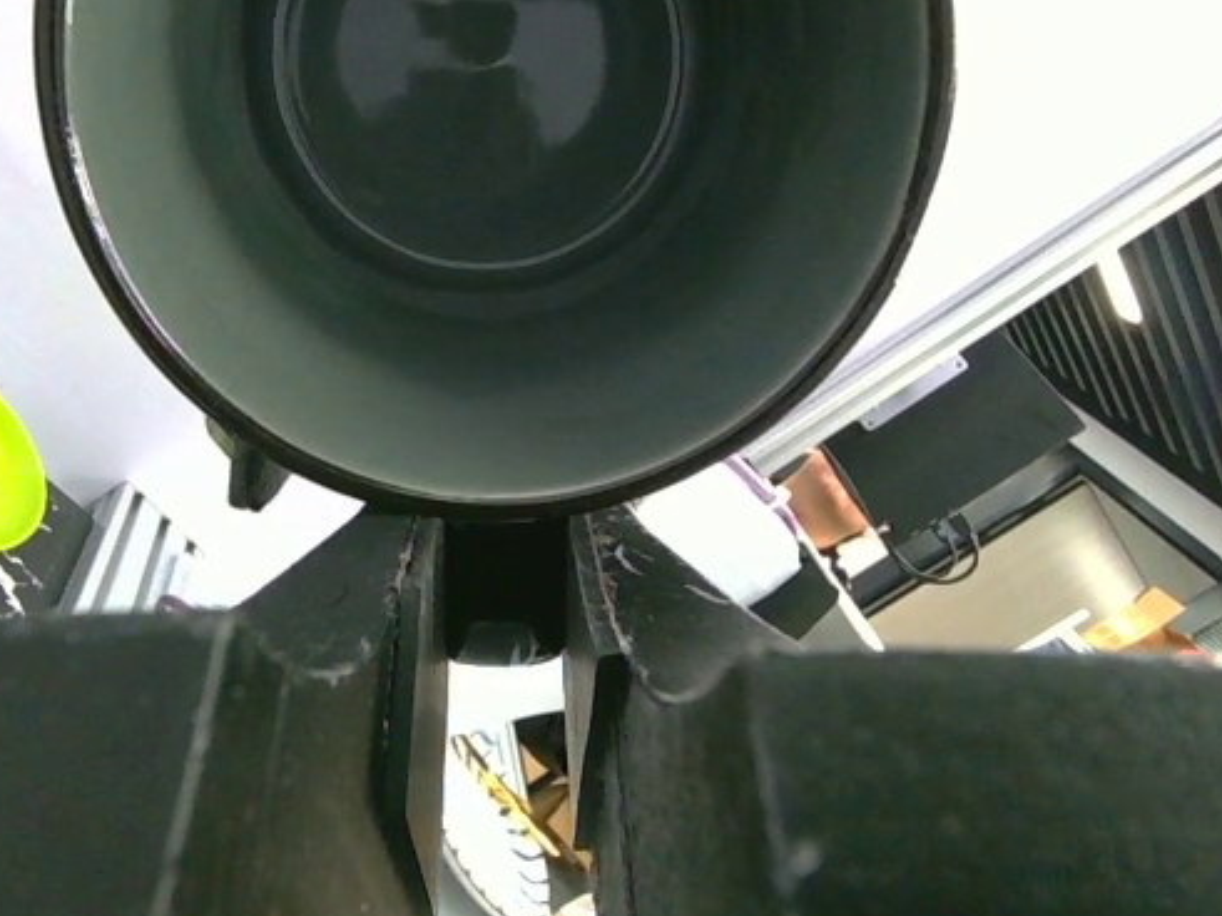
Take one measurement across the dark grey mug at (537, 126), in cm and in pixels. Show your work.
True span ≈ 9.4 cm
Opposite edges: (46, 126), (944, 126)
Span in the image = 944 − 46 = 898 px
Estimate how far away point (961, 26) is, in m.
0.700
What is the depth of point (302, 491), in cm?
79.1
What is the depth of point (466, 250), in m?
0.147
